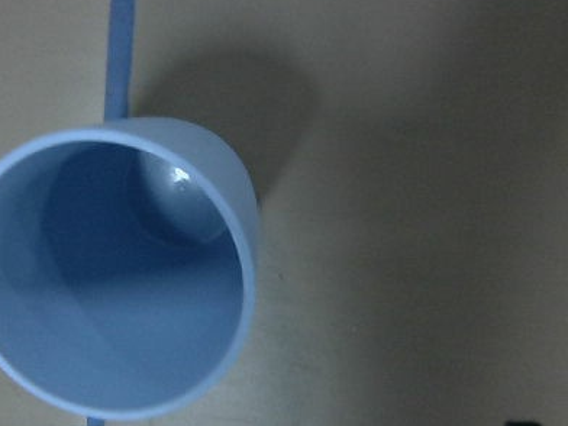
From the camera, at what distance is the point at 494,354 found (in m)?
0.28

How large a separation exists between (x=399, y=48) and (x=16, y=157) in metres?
0.15

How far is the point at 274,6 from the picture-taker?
9.92 inches

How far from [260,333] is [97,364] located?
0.322 ft

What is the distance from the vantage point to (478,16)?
0.818 feet

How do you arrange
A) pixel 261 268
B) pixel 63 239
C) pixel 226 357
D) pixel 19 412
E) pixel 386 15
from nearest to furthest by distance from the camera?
pixel 226 357 < pixel 63 239 < pixel 386 15 < pixel 261 268 < pixel 19 412

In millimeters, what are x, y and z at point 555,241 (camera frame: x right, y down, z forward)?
(106, 11, 269)

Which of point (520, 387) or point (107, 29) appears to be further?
point (520, 387)

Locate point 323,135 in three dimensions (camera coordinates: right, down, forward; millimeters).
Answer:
(15, -30, 263)

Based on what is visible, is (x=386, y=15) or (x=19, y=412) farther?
(x=19, y=412)

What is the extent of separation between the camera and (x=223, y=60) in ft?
0.85

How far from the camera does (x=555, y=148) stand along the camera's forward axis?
260 mm

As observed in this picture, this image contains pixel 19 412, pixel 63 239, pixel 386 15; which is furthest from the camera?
pixel 19 412

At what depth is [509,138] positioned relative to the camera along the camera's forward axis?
26.0 centimetres

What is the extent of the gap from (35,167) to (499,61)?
0.17 metres

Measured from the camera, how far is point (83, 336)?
0.21 m

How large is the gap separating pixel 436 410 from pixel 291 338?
0.07m

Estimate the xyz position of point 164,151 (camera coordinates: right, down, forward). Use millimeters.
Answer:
(-29, -15, 162)

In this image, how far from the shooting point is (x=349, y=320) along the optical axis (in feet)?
0.93

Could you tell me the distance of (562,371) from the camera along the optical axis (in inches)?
11.12

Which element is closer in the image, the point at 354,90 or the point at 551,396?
the point at 354,90

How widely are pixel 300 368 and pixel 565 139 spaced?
140 mm

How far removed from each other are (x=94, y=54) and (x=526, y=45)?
16.3 cm
